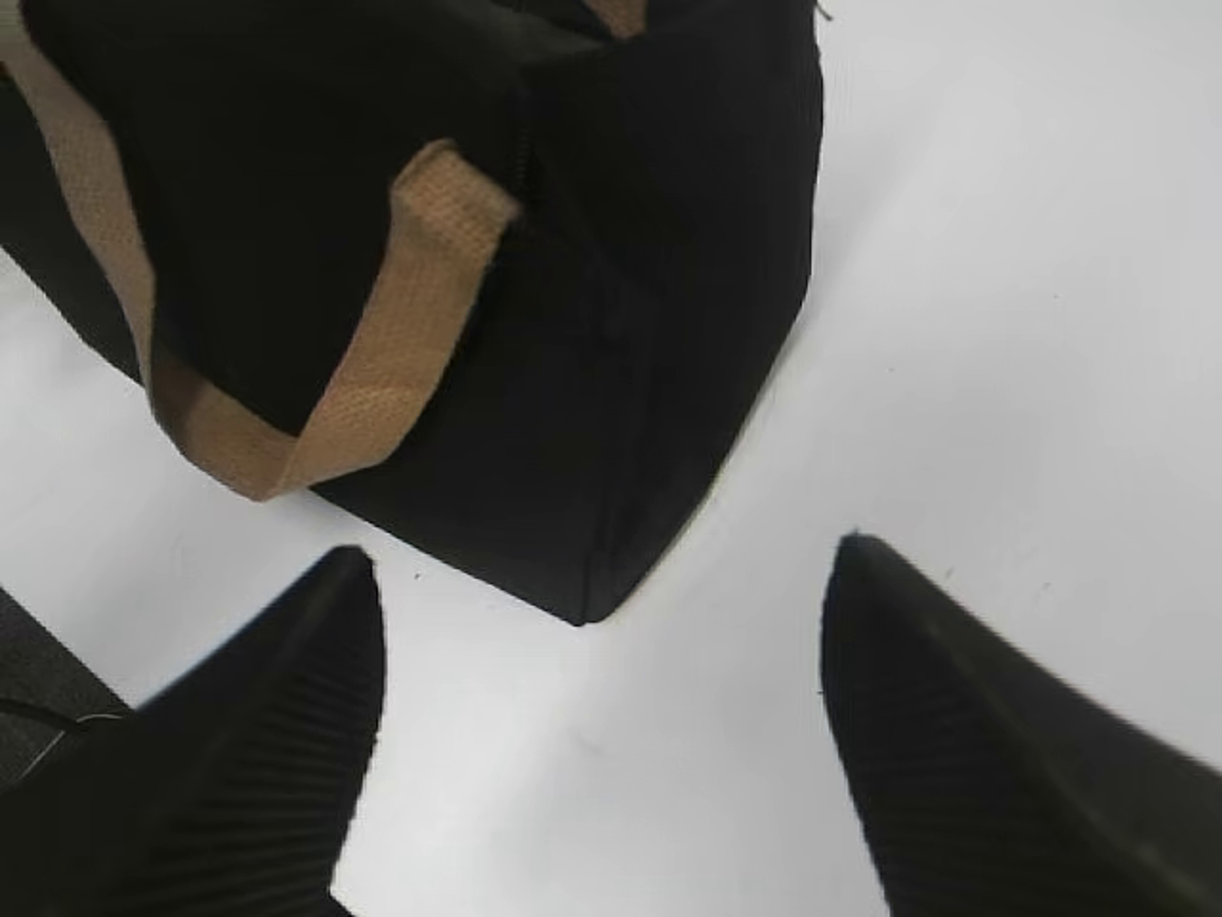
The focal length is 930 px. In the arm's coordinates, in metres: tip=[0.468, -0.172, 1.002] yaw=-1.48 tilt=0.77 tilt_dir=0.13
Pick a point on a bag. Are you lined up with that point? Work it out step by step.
Bag: at (455, 266)
Where the gripper would land, going straight down: (620, 712)
Gap right in the image ≈ -0.032 m
Gap up in the image ≈ 0.078 m
Image right, in the arm's axes = (cos(yaw), sin(yaw)) = (cos(-1.48), sin(-1.48)) = (0.091, -0.996)
Image up, in the arm's axes = (-sin(yaw), cos(yaw)) = (0.996, 0.091)
Move = gap right * image right + gap up * image up = -0.032 * (0.091, -0.996) + 0.078 * (0.996, 0.091) = (0.075, 0.039) m
Goal = tip + move = (0.468, -0.172) + (0.075, 0.039) = (0.543, -0.133) m
Distance to move = sqrt(0.075^2 + 0.039^2) = 0.085 m
Lined up (within 0.02 m)? 0.085 >= 0.02, so no
